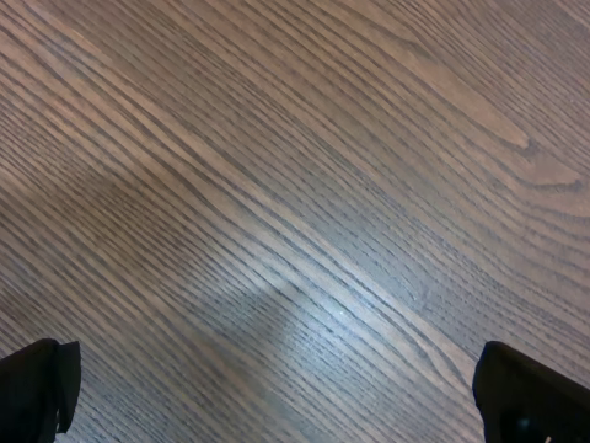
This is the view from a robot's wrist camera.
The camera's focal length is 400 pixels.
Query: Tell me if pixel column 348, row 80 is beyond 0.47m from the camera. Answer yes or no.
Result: no
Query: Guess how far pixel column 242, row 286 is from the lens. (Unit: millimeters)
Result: Roughly 182mm.
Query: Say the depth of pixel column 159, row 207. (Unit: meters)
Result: It's 0.179m away.
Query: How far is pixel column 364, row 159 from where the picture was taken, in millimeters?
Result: About 209mm from the camera.
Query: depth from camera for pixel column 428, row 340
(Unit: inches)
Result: Roughly 7.9in.
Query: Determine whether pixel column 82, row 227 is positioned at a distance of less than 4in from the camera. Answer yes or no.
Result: no
